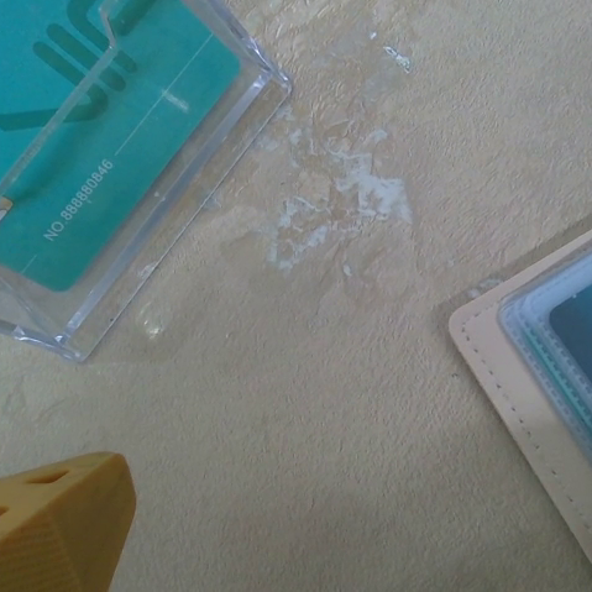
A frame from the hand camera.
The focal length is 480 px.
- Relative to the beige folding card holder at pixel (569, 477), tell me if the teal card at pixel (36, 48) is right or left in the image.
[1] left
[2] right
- [1] left
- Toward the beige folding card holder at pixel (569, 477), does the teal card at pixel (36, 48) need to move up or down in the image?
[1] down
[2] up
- [1] down
